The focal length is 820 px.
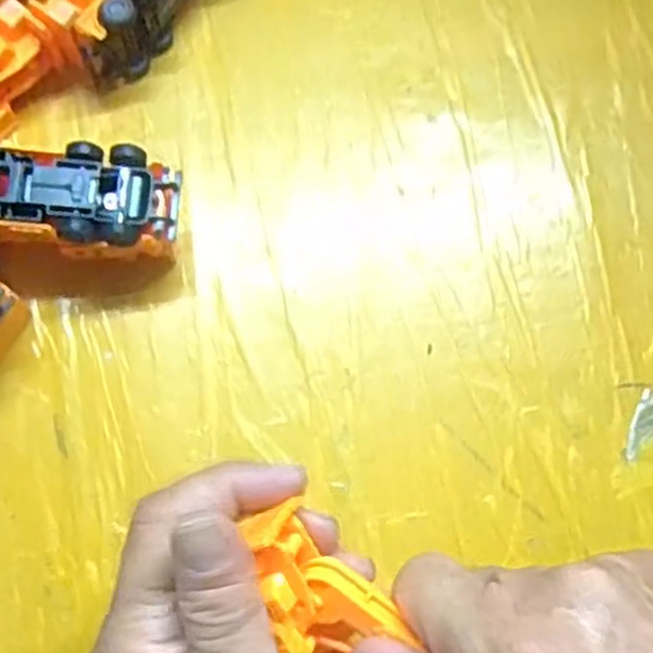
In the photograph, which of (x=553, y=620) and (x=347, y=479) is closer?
(x=553, y=620)

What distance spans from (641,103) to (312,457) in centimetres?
22.4

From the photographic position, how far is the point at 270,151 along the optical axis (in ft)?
1.230

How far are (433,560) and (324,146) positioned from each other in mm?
206

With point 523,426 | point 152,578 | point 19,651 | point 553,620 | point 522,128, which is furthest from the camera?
point 522,128

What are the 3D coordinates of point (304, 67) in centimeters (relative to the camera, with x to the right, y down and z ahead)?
(-1.1, -11.9, 38.8)

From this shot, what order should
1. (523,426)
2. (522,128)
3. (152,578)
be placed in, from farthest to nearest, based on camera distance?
(522,128), (523,426), (152,578)

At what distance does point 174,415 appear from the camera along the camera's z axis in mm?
339

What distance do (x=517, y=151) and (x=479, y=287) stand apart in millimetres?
67

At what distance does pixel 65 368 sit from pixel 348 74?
0.185 m

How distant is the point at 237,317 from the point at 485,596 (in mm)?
173

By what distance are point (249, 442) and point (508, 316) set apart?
124mm

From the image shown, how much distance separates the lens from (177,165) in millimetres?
370

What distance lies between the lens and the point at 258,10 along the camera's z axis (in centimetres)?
39.6

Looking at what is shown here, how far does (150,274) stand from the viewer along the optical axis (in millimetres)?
354

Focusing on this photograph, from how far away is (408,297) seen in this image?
357mm

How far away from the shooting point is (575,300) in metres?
0.359

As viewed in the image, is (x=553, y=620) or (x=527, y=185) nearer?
(x=553, y=620)

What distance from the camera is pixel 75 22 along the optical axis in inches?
13.71

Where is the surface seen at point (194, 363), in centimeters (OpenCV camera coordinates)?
(-5.6, 1.6, 34.6)

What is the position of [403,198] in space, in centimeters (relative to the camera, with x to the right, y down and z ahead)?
(3.4, -5.6, 37.1)

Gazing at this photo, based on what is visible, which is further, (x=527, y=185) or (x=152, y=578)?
(x=527, y=185)

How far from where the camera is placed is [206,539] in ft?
0.707
